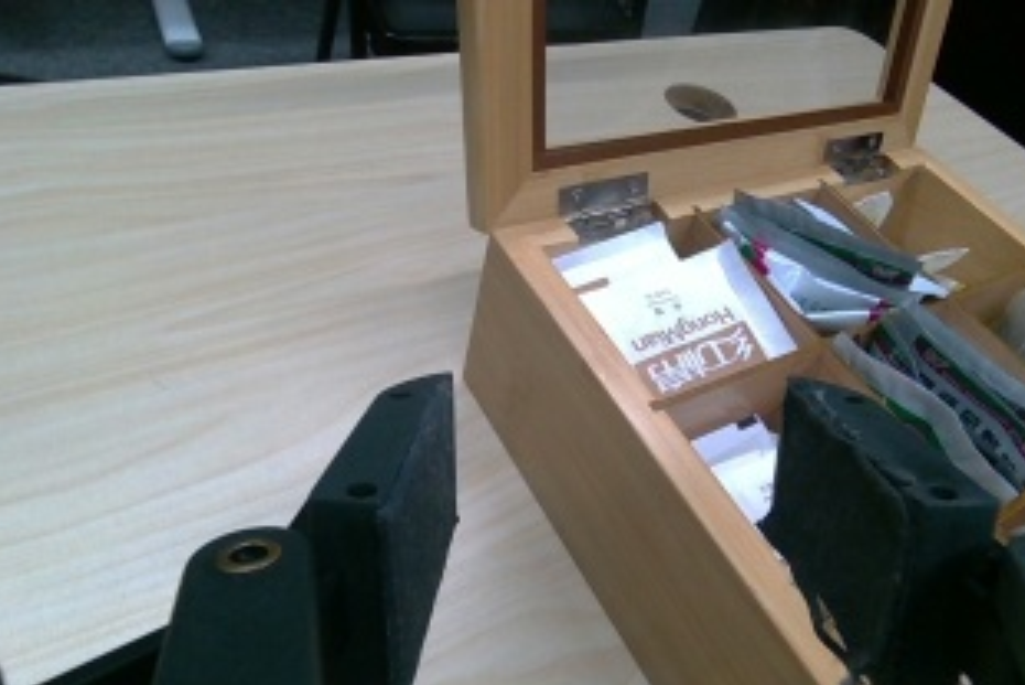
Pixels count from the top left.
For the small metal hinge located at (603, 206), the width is 0.020 meters.
